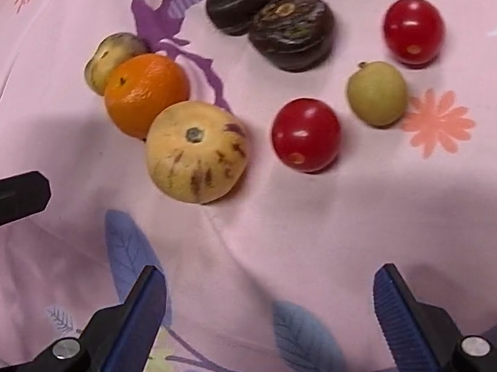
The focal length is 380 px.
narrower than 80 millimetres, the brown fruit seen at <195, 142>? Return a boolean.
Answer: true
Estimate depth: the brown fruit seen at <195, 142>.
Answer: It's roughly 156 millimetres from the lens.
